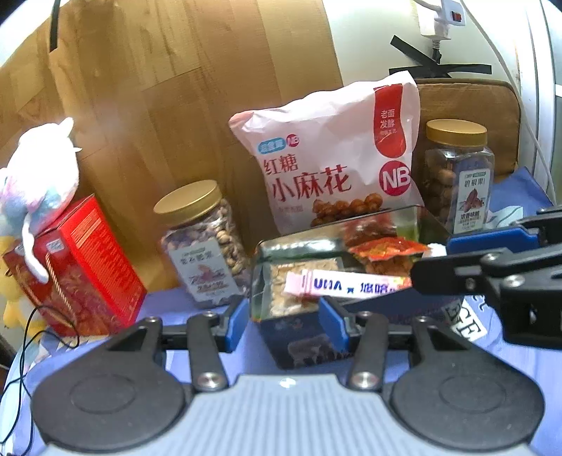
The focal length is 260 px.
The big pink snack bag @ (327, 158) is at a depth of 291 mm.
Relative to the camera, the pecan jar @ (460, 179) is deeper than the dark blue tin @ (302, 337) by 65 mm.
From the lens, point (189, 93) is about 289 mm away.
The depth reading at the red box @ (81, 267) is 264 mm.
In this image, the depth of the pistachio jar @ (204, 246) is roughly 304 mm.
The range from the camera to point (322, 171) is 296 mm.
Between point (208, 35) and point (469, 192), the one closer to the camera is point (208, 35).
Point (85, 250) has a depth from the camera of 277 mm.
